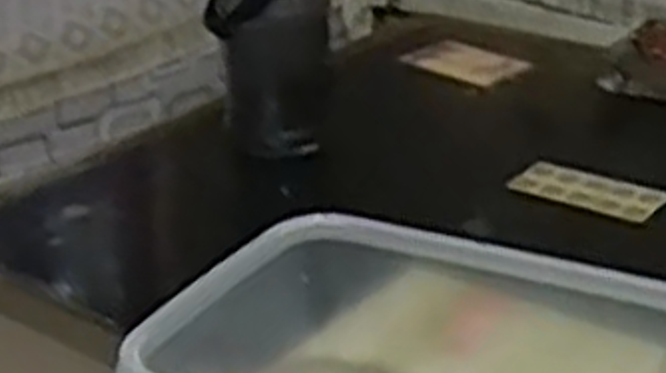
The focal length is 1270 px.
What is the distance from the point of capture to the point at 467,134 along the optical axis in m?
1.17

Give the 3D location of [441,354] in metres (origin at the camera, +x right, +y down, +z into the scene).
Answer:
(0.057, 0.088, 0.666)

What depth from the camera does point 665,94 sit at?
1199 millimetres

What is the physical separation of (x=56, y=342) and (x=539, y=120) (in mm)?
494

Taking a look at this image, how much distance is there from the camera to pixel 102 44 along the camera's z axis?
1.62 metres

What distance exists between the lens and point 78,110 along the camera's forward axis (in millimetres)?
1648

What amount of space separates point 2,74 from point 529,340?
1.01 m

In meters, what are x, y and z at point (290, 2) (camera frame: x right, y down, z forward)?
(-0.035, -0.152, 1.048)

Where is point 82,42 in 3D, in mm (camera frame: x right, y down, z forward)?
(-314, -180, 1596)

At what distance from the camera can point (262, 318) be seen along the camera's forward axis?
2.030ft

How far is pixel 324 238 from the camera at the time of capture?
59.2cm

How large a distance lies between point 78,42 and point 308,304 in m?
1.02

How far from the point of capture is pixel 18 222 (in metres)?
1.63

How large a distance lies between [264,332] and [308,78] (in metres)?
0.50

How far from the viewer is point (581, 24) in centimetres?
180.2

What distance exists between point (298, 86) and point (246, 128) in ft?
0.19

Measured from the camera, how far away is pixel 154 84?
5.647 ft
